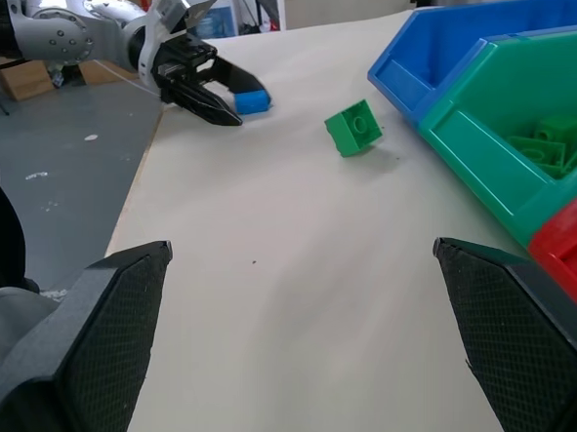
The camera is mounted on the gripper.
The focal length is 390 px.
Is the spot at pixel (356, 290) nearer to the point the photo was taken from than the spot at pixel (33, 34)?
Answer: Yes
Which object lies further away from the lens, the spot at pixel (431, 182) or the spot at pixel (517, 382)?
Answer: The spot at pixel (431, 182)
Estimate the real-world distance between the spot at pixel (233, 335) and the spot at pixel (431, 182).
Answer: 16.4 centimetres
